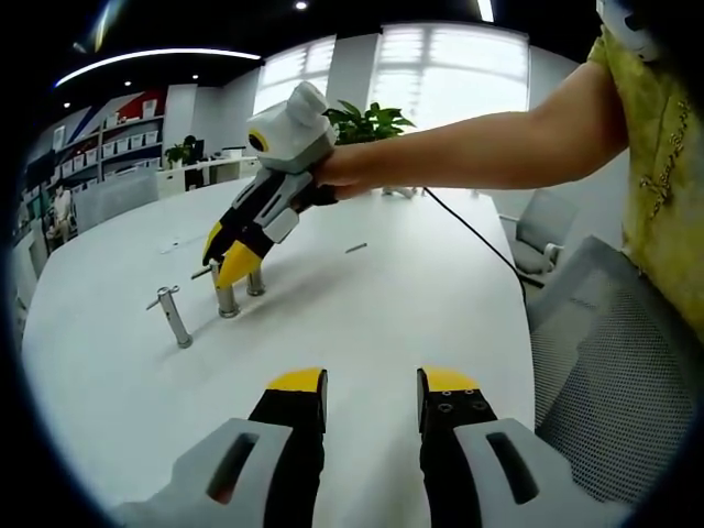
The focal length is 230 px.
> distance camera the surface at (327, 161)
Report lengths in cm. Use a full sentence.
The surface at (327, 161) lies at roughly 20.5 cm from the camera.
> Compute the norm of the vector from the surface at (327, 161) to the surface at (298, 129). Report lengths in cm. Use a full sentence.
The vector from the surface at (327, 161) to the surface at (298, 129) has a length of 4.6 cm.
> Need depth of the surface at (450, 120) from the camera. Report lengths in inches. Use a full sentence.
From the viewpoint of this photo, the surface at (450, 120) is 73.2 in away.
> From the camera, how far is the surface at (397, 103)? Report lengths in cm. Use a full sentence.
Measured from the camera, the surface at (397, 103) is 202.9 cm away.
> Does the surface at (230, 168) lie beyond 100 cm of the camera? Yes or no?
Yes.
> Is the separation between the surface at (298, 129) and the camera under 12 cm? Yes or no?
No.
